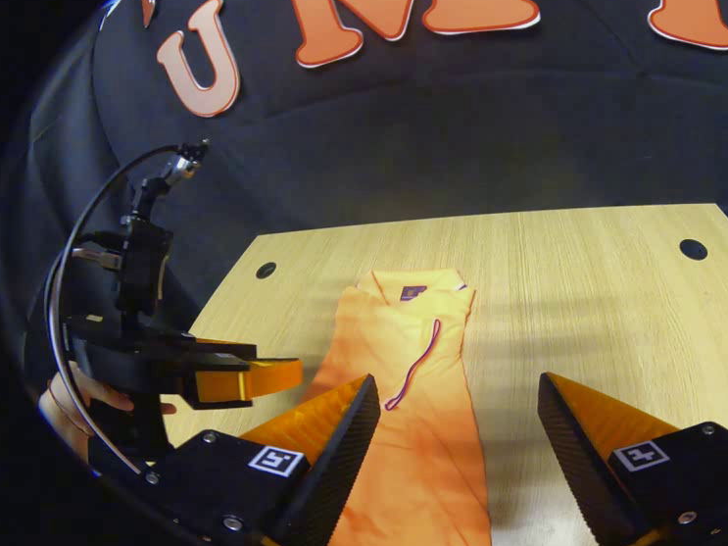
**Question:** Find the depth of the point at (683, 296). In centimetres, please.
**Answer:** About 26.5 centimetres.

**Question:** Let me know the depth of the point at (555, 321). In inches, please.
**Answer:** The camera is 14.0 inches from the point at (555, 321).

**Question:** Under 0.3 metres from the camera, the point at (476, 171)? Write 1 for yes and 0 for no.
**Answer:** 0

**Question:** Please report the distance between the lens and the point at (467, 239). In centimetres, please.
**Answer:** Roughly 54.6 centimetres.

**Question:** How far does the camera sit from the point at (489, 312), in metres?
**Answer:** The point at (489, 312) sits about 0.414 metres away.

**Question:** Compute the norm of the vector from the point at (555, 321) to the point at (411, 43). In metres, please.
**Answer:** About 0.493 metres.

